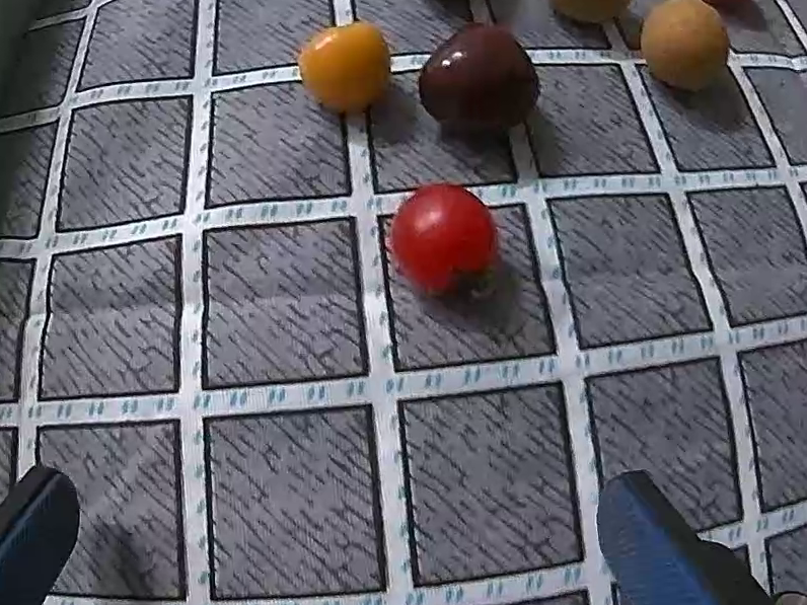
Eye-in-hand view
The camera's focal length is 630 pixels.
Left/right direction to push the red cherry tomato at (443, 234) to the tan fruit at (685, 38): right.
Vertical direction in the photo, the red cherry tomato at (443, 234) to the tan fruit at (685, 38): up.
